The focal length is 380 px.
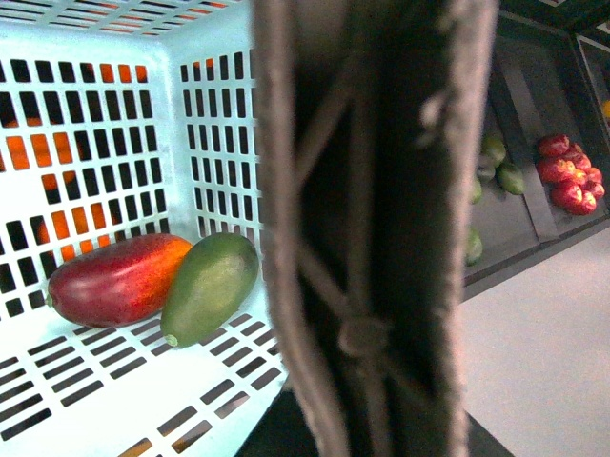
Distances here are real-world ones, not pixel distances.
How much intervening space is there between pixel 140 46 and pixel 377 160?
0.294m

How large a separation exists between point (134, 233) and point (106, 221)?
3.2 cm

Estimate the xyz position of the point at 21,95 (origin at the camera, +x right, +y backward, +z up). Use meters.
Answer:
(-0.187, -0.249, 0.091)

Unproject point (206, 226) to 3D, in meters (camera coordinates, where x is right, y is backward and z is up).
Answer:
(-0.086, -0.333, 0.007)

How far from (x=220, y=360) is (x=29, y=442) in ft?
0.375

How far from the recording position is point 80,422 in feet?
0.744

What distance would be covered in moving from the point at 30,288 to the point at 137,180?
0.366ft

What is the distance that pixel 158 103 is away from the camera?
1.004 feet

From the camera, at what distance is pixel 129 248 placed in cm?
28.2

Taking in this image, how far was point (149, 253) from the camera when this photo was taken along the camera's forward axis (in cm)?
28.2

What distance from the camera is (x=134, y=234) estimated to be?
0.321m

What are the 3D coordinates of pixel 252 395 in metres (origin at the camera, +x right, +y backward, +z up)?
(-0.033, -0.238, -0.102)

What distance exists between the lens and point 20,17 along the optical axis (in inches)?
8.90

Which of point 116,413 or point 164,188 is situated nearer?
point 116,413

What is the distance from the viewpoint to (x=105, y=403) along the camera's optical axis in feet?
0.781

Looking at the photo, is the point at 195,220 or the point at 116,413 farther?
the point at 195,220

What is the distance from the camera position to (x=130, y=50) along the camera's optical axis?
285 mm

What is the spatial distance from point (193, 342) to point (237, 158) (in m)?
0.139

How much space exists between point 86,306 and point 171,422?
10.3 cm

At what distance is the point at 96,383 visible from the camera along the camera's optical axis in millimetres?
251
